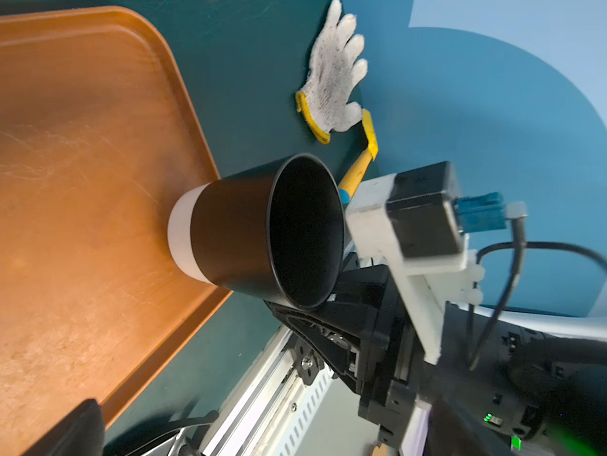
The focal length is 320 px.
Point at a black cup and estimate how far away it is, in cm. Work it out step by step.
Pixel: (240, 234)
Edge pixels: (238, 174), (280, 302)
Apparent size = √((280 - 238)² + (302 - 174)²) = 135 px
Real size ≈ 7.6 cm
Depth = focal length × real size / apparent size = 320 × 7.6 / 135 = 18.0 cm
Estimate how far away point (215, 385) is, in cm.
29.8
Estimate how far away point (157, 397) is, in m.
0.252
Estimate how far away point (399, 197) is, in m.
0.147
